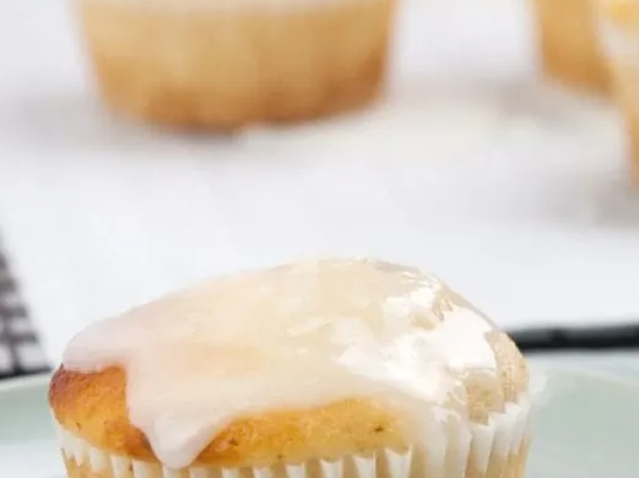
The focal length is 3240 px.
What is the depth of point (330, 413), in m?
0.435
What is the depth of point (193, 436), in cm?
43.3
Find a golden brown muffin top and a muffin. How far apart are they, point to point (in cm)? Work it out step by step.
Golden brown muffin top: at (286, 369), depth ≈ 43.6 cm
Muffin: at (294, 460), depth ≈ 43.6 cm
Gap across the image ≈ 1.2 cm
Depth gap = 43.6 - 43.6 = 0.0 cm
Distance = √(gap across the image² + depth gap²) = √(1.2² + 0.0²) = 1.2 cm
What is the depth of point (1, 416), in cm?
50.0
